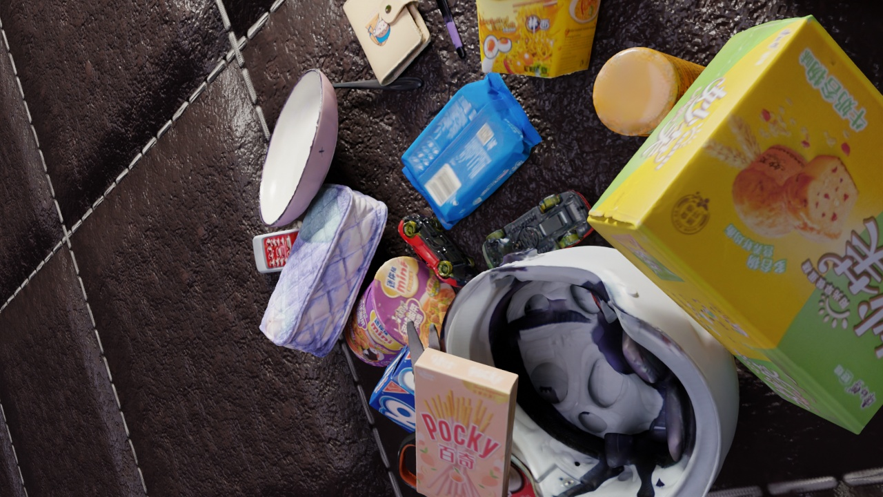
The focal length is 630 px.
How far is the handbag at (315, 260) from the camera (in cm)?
72.8
